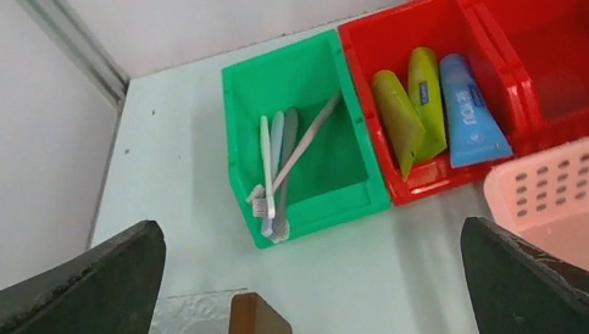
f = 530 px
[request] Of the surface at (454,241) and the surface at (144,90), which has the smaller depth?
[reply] The surface at (454,241) is the nearer one.
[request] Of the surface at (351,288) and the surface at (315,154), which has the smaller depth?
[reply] The surface at (351,288) is the nearer one.
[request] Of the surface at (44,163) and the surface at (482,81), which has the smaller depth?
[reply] The surface at (482,81) is the nearer one.
